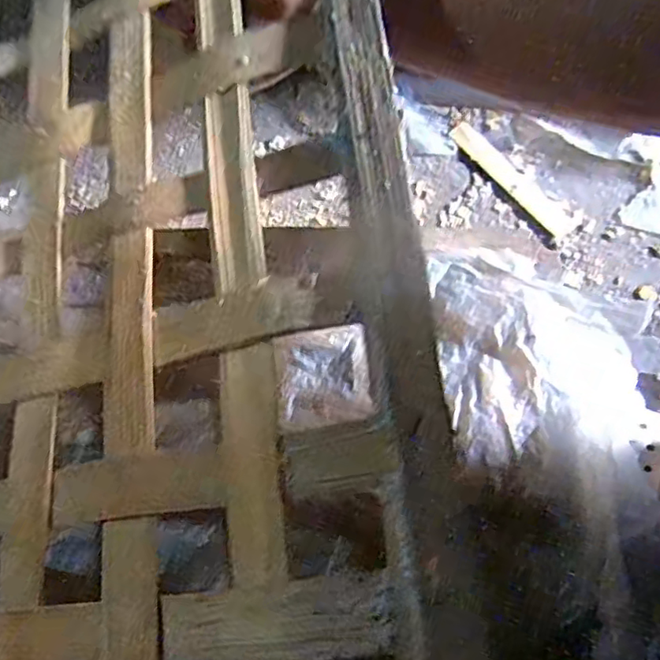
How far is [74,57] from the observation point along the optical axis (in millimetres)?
380

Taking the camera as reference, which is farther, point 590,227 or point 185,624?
point 590,227

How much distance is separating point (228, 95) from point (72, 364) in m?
0.16

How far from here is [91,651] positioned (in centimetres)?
24.8

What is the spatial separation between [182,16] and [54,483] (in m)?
0.26

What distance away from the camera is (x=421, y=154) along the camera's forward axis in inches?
25.82

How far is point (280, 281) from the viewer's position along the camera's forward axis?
0.28 metres

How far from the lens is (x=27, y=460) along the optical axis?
29.5 centimetres

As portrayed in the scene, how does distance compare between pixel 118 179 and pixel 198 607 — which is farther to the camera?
pixel 118 179

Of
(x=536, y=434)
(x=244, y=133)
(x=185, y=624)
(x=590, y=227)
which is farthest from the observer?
(x=590, y=227)

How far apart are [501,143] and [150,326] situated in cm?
48.8

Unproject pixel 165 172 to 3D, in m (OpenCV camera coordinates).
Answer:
(-0.085, -0.080, 0.322)

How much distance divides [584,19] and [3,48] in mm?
353

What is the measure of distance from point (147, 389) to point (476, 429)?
21.3 cm

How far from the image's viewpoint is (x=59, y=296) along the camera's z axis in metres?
0.32

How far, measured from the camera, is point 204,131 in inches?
12.61

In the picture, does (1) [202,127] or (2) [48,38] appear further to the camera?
(2) [48,38]

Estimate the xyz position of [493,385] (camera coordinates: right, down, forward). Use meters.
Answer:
(0.107, 0.038, 0.406)

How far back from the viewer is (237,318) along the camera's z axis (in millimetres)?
278

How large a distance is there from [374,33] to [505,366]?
217 mm

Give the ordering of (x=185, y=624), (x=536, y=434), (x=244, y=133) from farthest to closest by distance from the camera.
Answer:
(x=536, y=434)
(x=244, y=133)
(x=185, y=624)

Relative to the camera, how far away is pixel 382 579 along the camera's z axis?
222 mm

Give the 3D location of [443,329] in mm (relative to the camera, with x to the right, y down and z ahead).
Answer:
(75, 1, 414)
